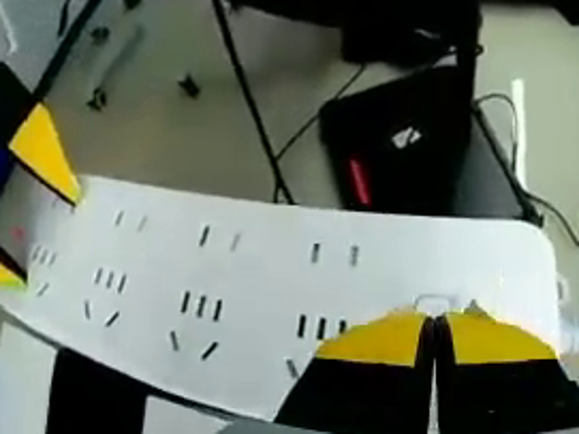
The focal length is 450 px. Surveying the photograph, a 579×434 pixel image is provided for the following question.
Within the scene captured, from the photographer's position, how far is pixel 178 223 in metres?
0.167

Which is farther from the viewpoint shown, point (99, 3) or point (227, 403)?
point (99, 3)

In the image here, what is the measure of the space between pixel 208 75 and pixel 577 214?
1.049 meters

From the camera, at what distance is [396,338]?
0.097m

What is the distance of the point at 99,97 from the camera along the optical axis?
137.2 cm

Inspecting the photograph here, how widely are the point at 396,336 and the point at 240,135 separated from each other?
108.9 cm

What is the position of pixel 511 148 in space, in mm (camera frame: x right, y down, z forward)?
(492, -144, 907)

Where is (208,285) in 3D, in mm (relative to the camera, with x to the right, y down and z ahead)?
(-28, 24, 152)

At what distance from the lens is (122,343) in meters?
0.151

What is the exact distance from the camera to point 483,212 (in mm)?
818

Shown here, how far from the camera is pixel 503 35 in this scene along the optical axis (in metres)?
1.037

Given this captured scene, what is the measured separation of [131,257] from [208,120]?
108.4cm

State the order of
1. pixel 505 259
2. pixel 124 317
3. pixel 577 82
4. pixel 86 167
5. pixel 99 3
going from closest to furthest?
pixel 505 259, pixel 124 317, pixel 577 82, pixel 86 167, pixel 99 3

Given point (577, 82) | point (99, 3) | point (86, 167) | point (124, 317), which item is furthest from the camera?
point (99, 3)

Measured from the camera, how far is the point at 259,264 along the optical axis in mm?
151

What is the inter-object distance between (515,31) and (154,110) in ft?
3.496

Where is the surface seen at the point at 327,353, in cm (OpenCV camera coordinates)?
(0.6, 2.9, 9.2)

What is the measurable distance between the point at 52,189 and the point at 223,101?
1092 millimetres

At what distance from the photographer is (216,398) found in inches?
5.32

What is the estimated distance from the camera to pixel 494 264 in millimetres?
128

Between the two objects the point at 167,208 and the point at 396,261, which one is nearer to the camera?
the point at 396,261

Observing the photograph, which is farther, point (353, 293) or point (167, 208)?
point (167, 208)

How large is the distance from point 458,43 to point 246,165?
0.646 meters
